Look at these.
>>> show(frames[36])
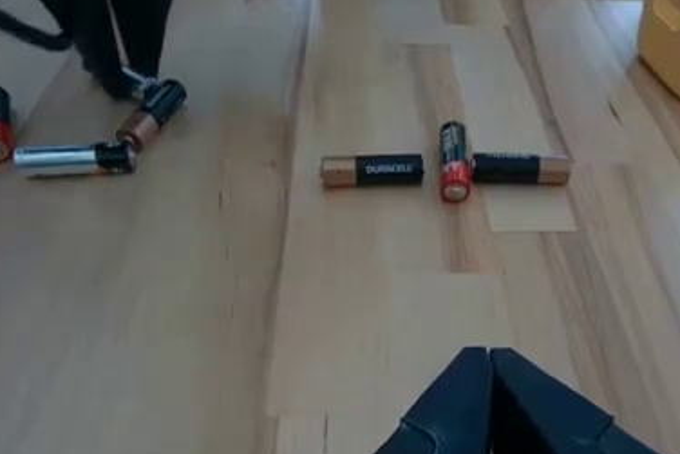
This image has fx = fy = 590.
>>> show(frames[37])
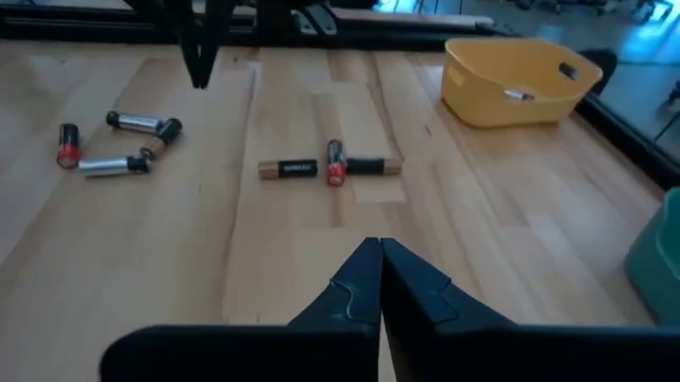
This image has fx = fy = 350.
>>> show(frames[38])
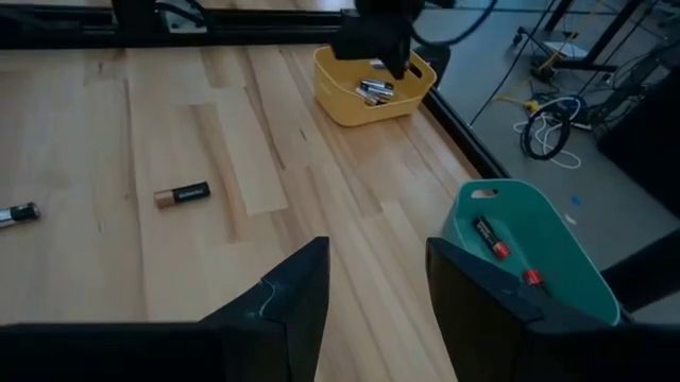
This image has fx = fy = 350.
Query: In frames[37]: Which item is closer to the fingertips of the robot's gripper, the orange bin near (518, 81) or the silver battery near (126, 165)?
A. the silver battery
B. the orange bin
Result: A. the silver battery
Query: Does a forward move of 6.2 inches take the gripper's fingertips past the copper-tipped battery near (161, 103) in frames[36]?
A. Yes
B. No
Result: B. No
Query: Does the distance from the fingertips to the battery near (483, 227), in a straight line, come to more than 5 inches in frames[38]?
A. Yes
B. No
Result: A. Yes
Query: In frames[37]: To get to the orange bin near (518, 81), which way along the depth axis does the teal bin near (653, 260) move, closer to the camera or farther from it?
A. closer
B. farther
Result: B. farther
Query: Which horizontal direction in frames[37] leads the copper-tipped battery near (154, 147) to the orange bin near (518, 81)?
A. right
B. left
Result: A. right
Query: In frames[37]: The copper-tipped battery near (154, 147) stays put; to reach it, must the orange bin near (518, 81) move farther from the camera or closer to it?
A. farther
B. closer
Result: B. closer
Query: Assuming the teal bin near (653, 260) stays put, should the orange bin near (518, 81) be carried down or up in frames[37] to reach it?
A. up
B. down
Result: B. down
